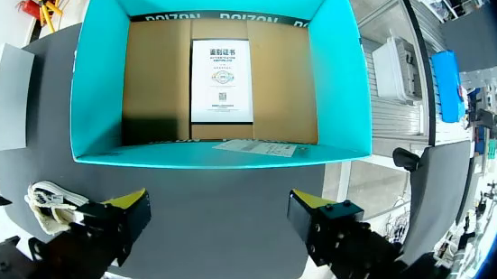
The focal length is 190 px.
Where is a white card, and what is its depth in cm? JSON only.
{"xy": [222, 99], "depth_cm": 34.5}
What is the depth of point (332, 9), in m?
0.237
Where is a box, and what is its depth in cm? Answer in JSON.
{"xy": [310, 24], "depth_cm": 32.2}
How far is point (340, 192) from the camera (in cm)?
110.2
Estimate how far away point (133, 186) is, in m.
0.348
